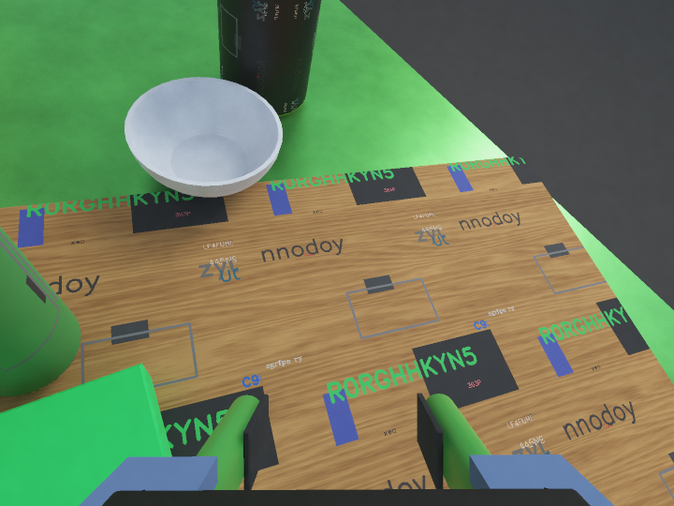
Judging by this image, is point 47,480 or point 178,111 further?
point 178,111

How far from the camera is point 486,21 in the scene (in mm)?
2352

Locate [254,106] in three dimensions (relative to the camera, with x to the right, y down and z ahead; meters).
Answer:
(-0.062, -0.110, 0.320)

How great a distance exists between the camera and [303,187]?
32.6 cm

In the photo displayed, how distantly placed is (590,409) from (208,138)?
1.082 feet

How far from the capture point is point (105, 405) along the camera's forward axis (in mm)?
198

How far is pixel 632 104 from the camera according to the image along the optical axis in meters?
2.201

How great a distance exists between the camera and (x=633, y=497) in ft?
0.831

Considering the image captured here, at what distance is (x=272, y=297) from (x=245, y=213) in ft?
0.225

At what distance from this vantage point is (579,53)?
236.8 centimetres

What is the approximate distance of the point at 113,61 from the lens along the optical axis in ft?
1.180

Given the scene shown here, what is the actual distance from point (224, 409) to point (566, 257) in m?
0.282

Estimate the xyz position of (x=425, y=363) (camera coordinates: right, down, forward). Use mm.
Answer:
(57, 70, 271)

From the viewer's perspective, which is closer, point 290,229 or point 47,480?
point 47,480

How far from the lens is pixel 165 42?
0.385 meters

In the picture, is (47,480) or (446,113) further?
(446,113)

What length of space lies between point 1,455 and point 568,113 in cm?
237.2
